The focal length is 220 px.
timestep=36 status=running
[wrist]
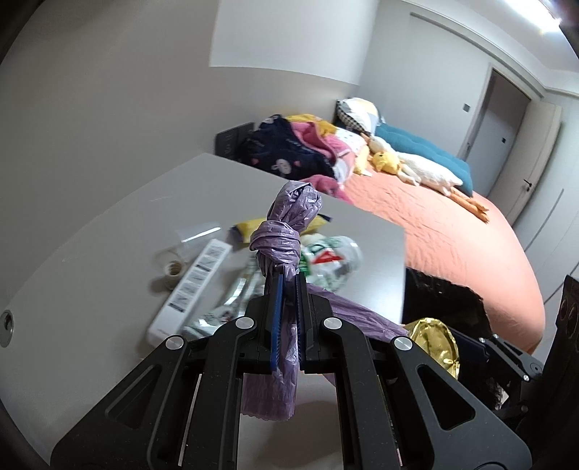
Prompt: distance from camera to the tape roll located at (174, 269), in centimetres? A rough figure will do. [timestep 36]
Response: ~23 centimetres

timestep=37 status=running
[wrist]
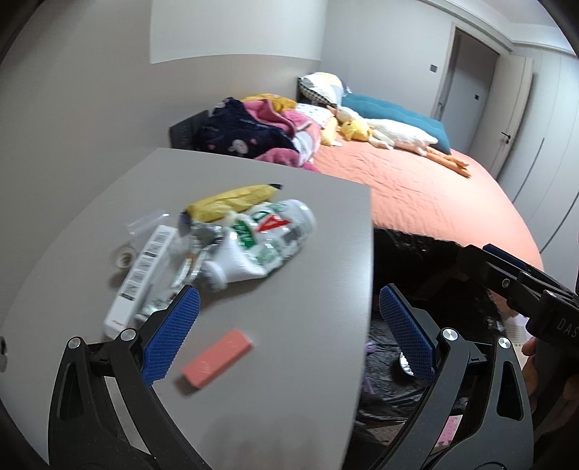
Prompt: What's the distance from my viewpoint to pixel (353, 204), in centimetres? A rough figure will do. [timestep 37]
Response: ~36 centimetres

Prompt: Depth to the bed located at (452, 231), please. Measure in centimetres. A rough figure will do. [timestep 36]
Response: ~101 centimetres

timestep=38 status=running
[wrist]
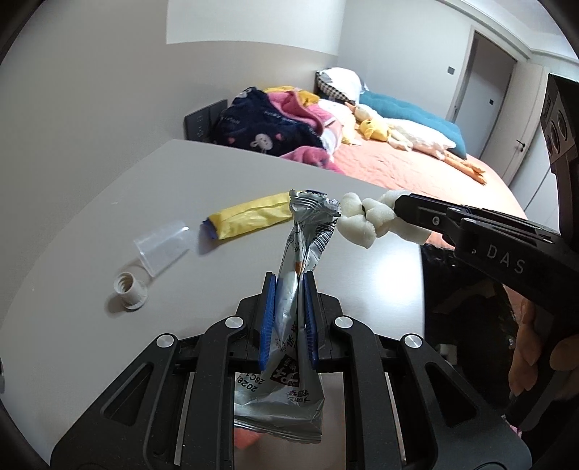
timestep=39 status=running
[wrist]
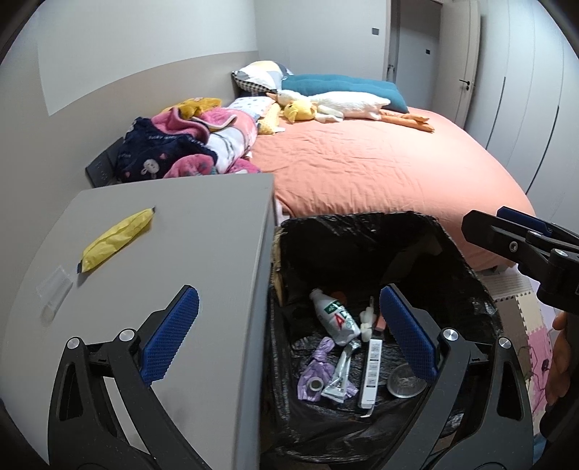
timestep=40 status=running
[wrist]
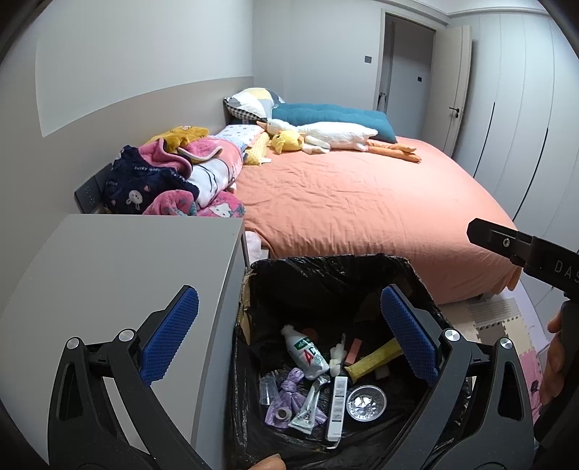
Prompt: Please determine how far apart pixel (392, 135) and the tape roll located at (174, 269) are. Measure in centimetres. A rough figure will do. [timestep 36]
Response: ~195 centimetres

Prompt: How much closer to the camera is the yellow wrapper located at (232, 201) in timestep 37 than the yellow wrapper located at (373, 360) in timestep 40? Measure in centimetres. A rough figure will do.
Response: 8 centimetres

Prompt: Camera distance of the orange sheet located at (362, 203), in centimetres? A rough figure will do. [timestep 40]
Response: ~94 centimetres

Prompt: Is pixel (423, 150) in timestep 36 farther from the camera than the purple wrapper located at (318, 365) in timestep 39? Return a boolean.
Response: true

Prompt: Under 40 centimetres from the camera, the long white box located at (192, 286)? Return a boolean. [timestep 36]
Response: true

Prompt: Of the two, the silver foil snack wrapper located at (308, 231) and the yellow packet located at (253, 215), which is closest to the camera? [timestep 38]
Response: the silver foil snack wrapper

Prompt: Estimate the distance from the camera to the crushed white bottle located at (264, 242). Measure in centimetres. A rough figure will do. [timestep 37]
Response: ~24 centimetres

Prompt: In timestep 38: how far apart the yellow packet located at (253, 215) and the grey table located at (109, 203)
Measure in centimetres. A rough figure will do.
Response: ~24 centimetres

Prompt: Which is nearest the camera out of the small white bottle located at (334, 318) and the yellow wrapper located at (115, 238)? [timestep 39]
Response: the yellow wrapper

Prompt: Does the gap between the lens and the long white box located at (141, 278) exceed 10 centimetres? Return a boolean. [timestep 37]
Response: true

